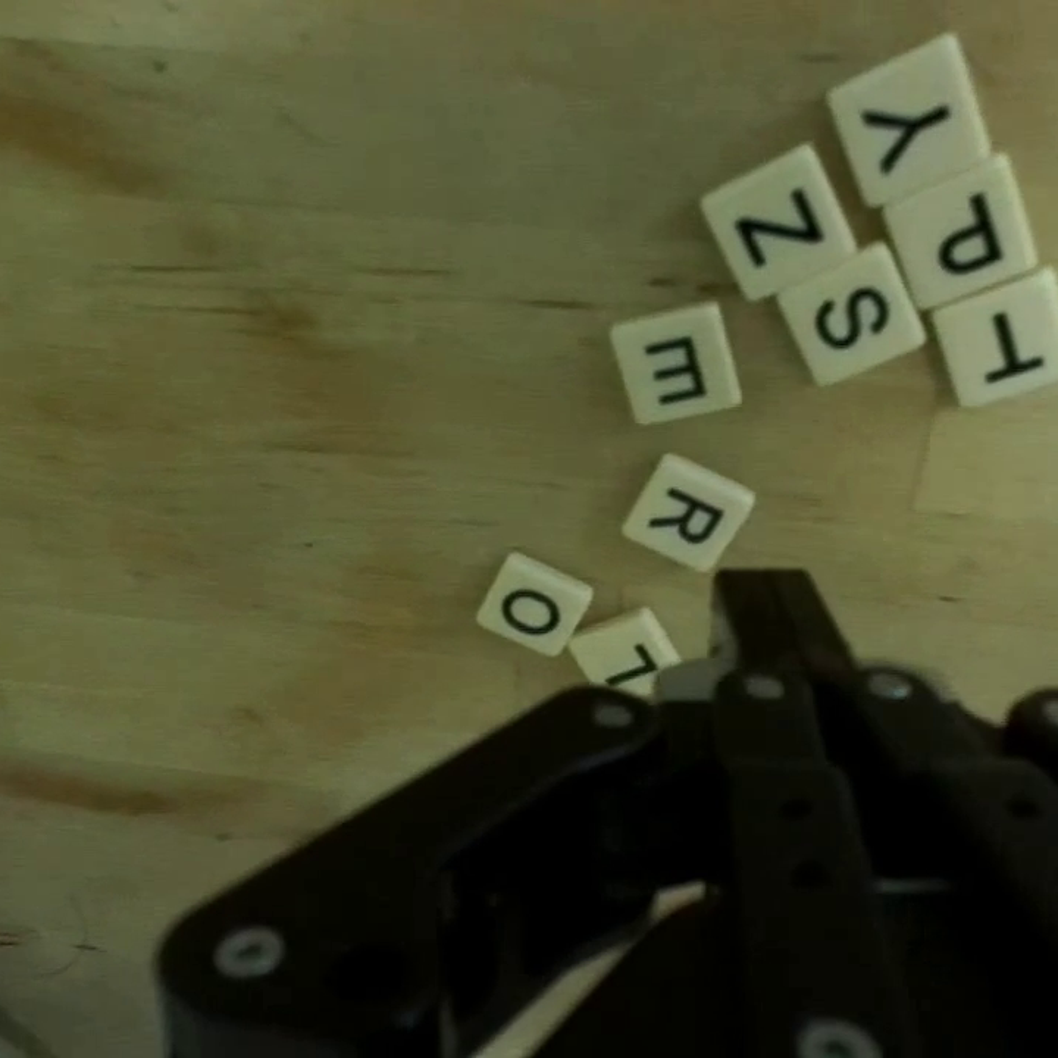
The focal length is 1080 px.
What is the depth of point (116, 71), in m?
0.17
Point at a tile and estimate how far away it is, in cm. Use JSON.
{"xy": [772, 210], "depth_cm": 16.6}
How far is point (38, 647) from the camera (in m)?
0.25
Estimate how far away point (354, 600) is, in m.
0.23
